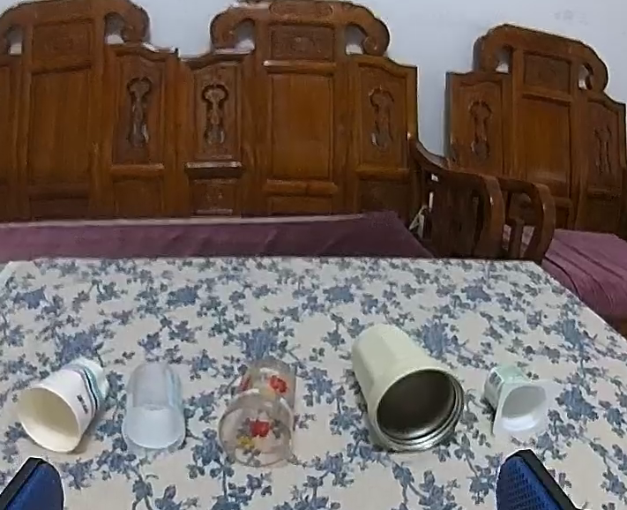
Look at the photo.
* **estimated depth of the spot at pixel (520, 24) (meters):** 1.6
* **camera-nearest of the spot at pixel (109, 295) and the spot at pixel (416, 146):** spot at pixel (109, 295)
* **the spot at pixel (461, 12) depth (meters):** 1.6
